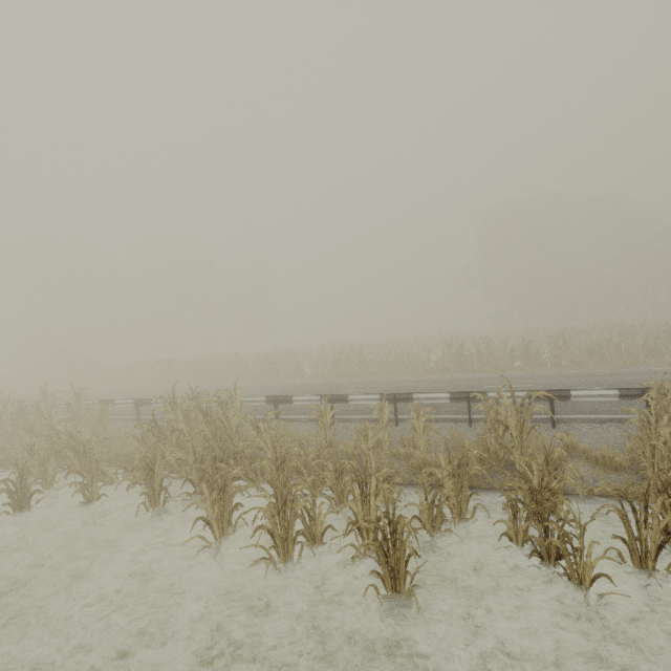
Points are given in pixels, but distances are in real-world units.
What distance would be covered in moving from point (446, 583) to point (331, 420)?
161 inches

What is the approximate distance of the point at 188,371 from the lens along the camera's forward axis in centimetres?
2611

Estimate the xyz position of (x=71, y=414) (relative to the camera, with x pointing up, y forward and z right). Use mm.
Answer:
(-2781, 11789, -9265)

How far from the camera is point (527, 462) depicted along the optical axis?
6445 millimetres

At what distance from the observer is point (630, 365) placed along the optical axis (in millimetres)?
16125

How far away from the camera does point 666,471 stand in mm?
5055

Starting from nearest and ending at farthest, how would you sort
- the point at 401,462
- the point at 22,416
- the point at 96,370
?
the point at 401,462, the point at 22,416, the point at 96,370

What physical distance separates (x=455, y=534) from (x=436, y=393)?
4662 mm

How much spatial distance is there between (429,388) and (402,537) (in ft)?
33.0

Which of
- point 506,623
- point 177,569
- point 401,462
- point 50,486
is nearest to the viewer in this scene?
point 506,623

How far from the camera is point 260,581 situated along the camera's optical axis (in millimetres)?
5297

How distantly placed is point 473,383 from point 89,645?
1322 cm

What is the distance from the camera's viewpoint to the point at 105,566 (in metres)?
5.99

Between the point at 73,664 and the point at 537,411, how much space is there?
1069 centimetres

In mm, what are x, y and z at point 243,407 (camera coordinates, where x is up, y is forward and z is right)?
(-2886, 13484, -3687)

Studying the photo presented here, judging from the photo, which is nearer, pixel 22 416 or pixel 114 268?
pixel 22 416

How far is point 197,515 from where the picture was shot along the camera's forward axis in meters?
7.43

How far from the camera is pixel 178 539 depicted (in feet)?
21.7

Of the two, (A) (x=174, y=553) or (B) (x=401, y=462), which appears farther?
(B) (x=401, y=462)

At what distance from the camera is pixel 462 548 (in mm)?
5520
